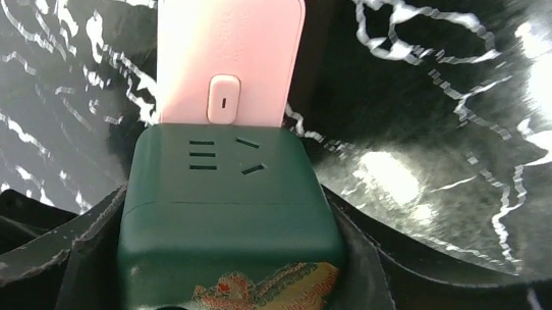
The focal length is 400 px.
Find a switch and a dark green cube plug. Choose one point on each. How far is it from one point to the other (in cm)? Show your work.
Switch: at (224, 86), depth ≈ 13.0 cm
Dark green cube plug: at (231, 253), depth ≈ 9.5 cm
Difference across the image ≈ 4.5 cm
Depth difference = 13.0 - 9.5 = 3.5 cm
Straight-line distance = √(difference across the image² + depth difference²) = √(4.5² + 3.5²) = 5.7 cm
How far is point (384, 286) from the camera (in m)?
0.077
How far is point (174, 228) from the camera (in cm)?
9.7
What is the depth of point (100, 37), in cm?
19.1
